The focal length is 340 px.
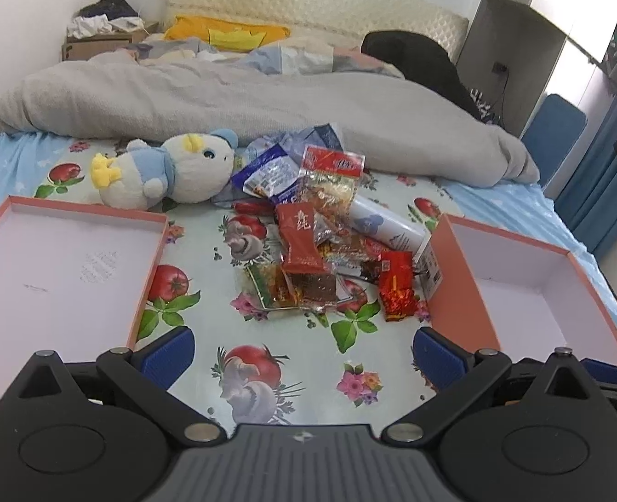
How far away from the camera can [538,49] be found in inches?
59.53

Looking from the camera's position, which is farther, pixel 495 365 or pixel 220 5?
pixel 220 5

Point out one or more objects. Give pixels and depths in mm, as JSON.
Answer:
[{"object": "orange box", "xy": [462, 283], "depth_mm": 428}, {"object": "red foil pack", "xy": [397, 285], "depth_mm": 494}, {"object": "plush duck", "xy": [167, 173], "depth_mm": 489}, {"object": "blue chair", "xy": [554, 122], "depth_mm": 1516}, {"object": "red sachet", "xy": [300, 236], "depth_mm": 508}, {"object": "grey duvet", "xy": [213, 95], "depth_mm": 725}]

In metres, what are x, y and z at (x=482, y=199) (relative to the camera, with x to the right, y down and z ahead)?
(0.467, -0.137, 0.832)

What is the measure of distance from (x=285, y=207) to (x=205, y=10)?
169.1 cm

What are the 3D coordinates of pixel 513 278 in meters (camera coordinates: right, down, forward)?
(0.414, 0.056, 0.605)

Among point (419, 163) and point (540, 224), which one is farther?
point (540, 224)

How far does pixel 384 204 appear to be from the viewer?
703mm

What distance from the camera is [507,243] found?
0.551 m

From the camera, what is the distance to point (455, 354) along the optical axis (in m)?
0.106

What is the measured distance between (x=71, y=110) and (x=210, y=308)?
0.565m

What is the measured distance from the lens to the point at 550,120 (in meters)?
1.542

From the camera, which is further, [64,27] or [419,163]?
[64,27]

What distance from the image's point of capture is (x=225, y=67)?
886mm

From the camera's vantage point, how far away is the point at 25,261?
0.372 meters

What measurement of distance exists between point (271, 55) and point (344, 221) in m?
0.737

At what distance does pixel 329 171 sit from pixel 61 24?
1.718 m

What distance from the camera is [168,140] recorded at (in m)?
0.522
